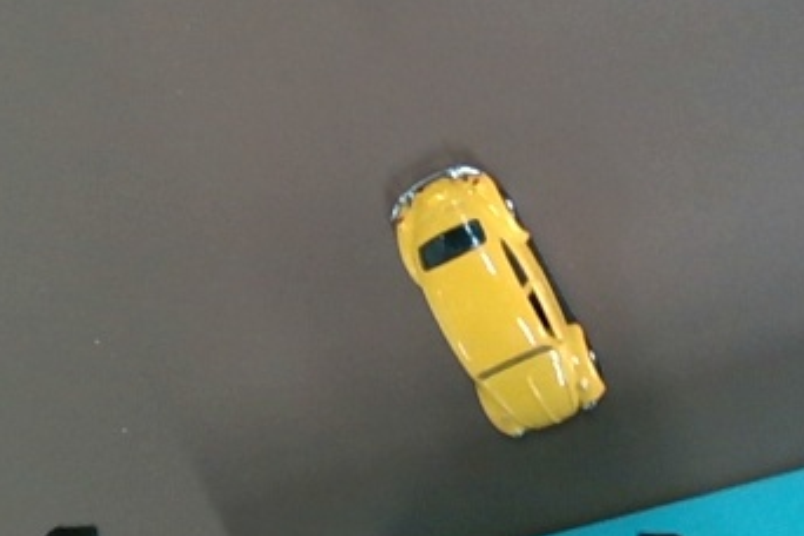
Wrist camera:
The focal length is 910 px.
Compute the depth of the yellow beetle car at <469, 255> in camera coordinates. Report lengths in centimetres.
33.0 cm
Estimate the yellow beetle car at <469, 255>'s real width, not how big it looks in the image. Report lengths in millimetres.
46 mm
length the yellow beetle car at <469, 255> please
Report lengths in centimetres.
10.6 cm
